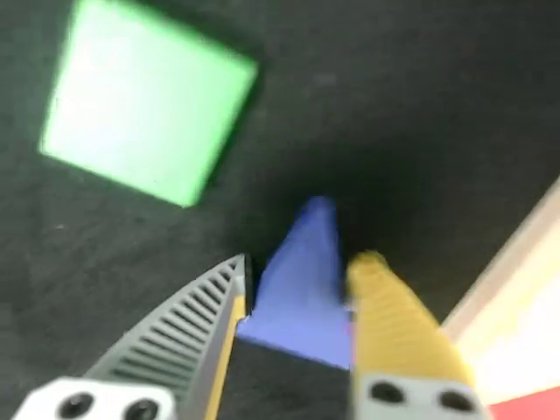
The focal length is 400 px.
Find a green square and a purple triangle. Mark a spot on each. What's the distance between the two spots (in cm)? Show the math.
Green square: pixel (150, 94), depth ~ 7.8 cm
Purple triangle: pixel (298, 318), depth ~ 11.5 cm
Difference in the image plane ~ 6.3 cm
Depth difference = 11.5 - 7.8 = 3.7 cm
Distance = sqrt(difference in the image plane**2 + depth difference**2) = sqrt(6.3**2 + 3.7**2) = 7.3 cm
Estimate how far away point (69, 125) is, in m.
0.081
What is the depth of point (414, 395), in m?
0.072
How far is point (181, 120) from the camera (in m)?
0.080
